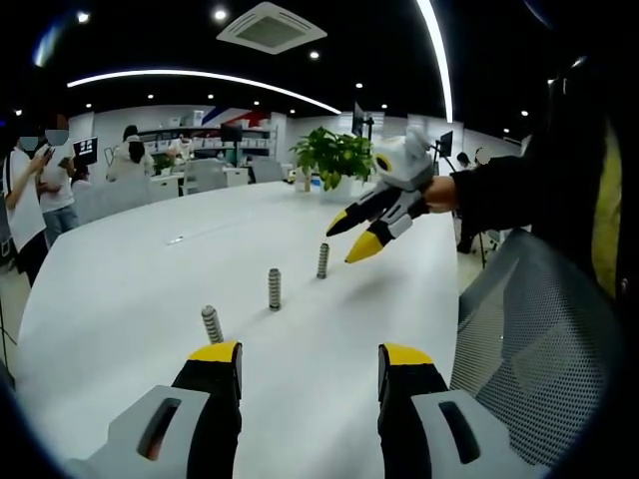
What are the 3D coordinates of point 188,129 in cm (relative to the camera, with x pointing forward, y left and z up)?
(425.7, 341.6, 319.4)

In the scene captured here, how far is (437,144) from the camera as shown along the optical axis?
2.419 m

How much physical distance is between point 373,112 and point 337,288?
20.560ft

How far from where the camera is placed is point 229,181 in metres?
3.062

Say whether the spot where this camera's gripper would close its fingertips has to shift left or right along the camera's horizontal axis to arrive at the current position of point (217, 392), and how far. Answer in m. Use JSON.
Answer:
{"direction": "left", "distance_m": 0.042}

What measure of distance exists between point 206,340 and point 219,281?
125 mm

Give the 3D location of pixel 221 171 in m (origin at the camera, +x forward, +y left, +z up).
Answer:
(2.365, 1.193, 0.973)

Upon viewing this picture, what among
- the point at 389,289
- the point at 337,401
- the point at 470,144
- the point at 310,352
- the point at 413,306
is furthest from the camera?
the point at 470,144

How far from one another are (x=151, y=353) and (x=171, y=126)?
6.221 m

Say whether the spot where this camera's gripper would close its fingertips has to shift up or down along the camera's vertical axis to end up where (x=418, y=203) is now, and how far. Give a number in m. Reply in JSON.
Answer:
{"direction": "up", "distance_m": 0.118}

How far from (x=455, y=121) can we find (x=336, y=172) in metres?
5.659

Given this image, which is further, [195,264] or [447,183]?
[195,264]

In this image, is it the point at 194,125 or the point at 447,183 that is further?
the point at 194,125

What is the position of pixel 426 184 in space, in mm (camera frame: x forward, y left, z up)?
(255, -156, 89)

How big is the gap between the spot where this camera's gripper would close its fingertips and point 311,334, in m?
0.124

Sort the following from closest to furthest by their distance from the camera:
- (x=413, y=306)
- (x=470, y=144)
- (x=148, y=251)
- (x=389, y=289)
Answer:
1. (x=413, y=306)
2. (x=389, y=289)
3. (x=148, y=251)
4. (x=470, y=144)

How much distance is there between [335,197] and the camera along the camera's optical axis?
2.920ft

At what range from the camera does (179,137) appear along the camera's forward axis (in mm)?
4190

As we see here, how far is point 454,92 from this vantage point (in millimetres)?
2809

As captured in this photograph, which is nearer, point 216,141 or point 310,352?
point 310,352

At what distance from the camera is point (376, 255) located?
440 mm

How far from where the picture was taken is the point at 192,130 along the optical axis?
436.2 cm

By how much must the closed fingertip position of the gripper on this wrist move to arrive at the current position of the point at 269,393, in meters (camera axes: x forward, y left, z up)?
(0.041, 0.046, -0.075)

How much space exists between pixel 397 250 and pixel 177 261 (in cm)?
48.5

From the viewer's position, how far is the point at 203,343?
0.197 m

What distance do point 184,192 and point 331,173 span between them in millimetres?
2590

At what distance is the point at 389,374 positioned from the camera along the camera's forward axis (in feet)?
0.259
